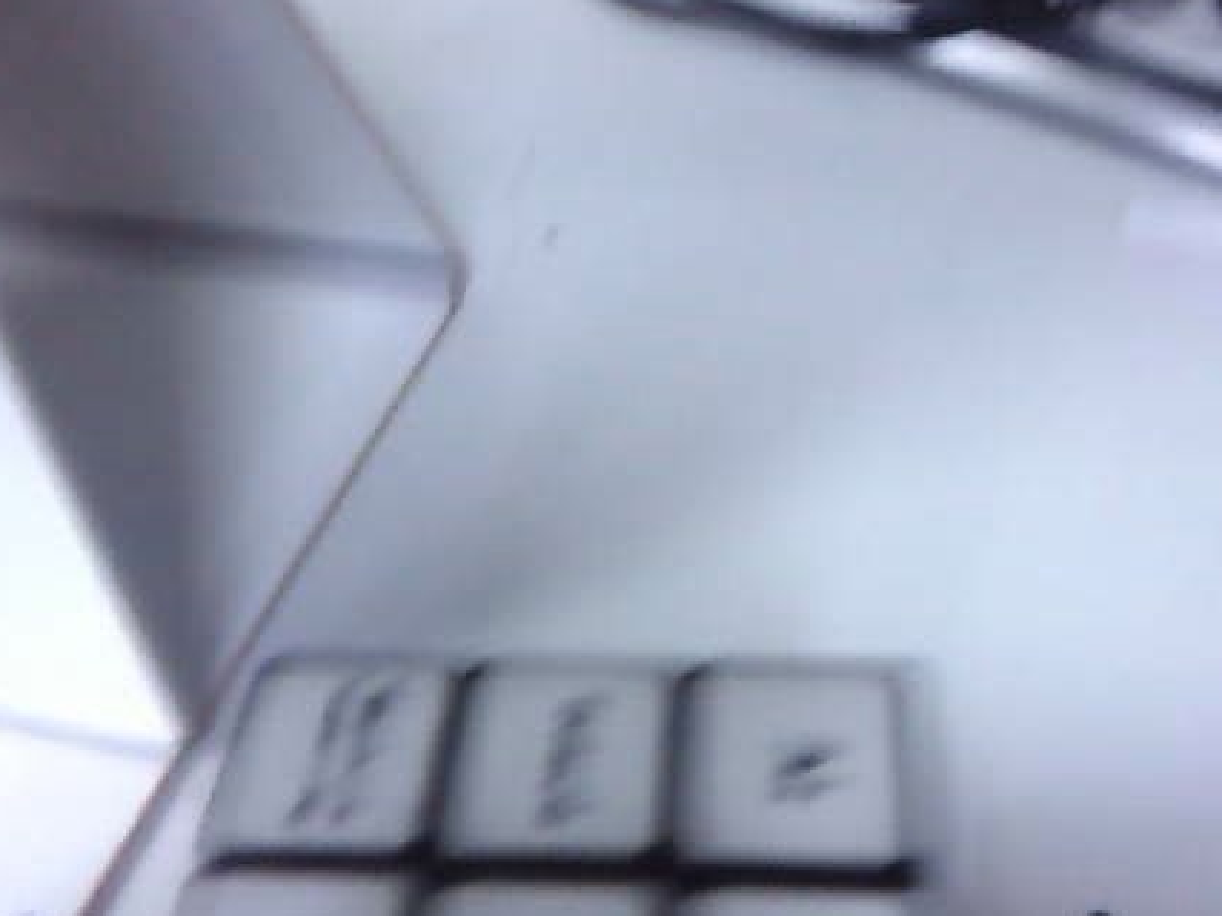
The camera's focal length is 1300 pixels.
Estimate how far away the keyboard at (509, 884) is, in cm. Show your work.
Actual size ≈ 5.7 cm
Endpoints: (187, 884), (928, 884)
Size in pixels = 928 − 187 = 741 px
Distance from the camera = focal length × actual size / size in pixels = 1300 × 5.7 / 741 = 10.0 cm
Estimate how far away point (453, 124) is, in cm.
27.7
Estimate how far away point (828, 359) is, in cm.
21.4
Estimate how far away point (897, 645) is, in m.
0.17
